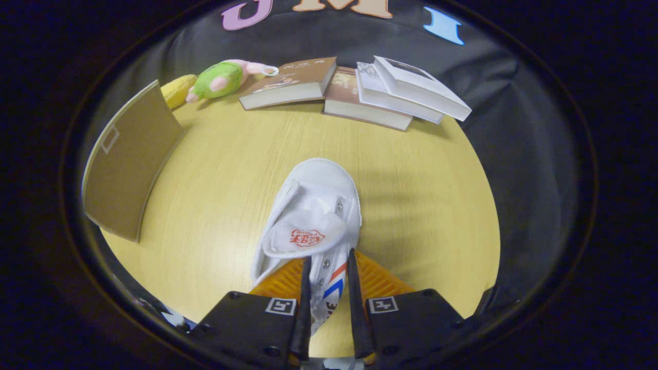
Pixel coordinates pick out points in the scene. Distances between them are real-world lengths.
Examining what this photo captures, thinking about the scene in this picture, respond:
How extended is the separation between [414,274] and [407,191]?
5.29 inches

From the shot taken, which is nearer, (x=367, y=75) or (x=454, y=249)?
(x=454, y=249)

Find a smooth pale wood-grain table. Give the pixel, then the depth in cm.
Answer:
[411, 180], 24.2 cm

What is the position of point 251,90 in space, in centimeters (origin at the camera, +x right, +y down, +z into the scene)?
(-16.6, -23.9, 25.6)

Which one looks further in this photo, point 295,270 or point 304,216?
point 304,216

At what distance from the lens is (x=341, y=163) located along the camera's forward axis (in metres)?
0.242

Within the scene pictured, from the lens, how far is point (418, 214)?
21.6cm

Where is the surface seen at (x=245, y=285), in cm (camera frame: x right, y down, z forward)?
(-10.5, 13.0, 15.3)

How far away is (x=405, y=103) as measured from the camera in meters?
0.241

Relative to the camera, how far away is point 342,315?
14.5 centimetres

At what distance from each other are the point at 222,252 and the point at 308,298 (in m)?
0.154

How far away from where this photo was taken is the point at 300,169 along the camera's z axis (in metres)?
0.183

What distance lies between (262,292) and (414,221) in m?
0.205

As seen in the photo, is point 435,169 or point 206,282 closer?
point 206,282

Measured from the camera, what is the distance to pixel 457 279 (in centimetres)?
17.2

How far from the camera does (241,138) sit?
25.0 cm

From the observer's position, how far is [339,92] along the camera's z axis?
0.902 ft

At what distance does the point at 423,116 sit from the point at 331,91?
18.9cm

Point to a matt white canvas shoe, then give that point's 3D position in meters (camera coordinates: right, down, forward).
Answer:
[308, 216], at (-0.023, 0.026, 0.156)
